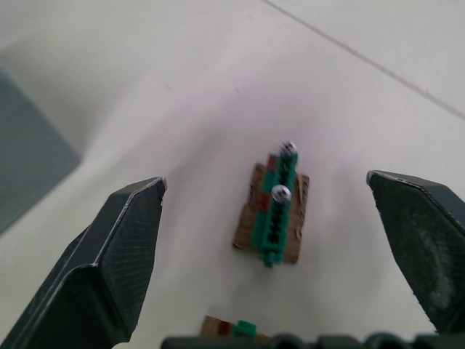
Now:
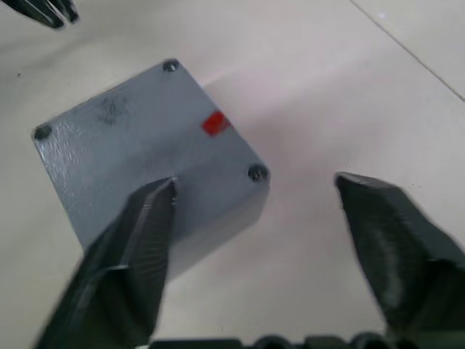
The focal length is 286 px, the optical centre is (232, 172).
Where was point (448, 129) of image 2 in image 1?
[270, 40]
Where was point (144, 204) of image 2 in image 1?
on the gripper
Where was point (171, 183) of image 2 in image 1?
on the gripper
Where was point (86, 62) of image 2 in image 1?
out of view
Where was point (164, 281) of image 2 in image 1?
on the gripper
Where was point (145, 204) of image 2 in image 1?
on the gripper
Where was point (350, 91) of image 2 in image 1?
[173, 23]
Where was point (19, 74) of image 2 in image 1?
out of view
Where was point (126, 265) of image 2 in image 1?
on the gripper
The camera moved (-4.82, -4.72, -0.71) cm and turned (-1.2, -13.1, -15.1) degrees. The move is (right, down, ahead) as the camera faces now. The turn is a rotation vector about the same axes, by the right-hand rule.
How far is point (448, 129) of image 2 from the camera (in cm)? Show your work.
In image 1: (270, 40)
Lens distortion: too large to triangulate
Depth: about 17.4 cm
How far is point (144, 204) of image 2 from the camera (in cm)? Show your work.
In image 1: it moves with the camera, so can't triangulate
Depth: about 7.7 cm
